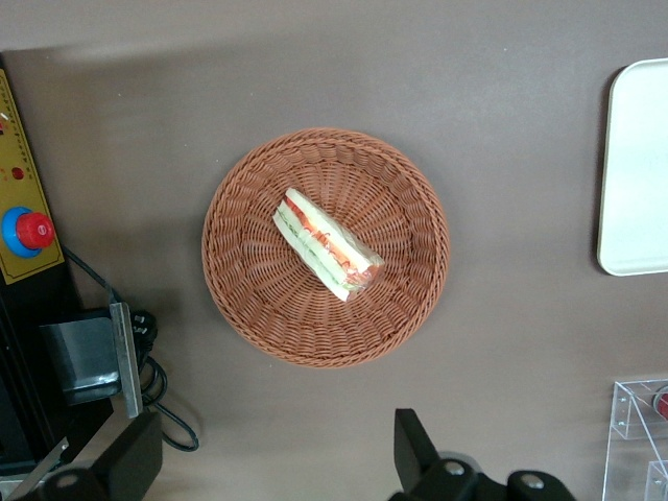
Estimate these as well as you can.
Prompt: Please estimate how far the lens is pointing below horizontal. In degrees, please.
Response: approx. 76°

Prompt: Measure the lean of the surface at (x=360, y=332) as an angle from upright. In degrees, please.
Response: approx. 38°

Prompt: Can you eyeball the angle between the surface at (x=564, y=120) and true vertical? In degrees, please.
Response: approx. 90°

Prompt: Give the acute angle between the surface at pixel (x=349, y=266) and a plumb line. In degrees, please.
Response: approx. 56°

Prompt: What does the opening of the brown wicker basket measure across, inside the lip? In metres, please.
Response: approx. 0.272 meters

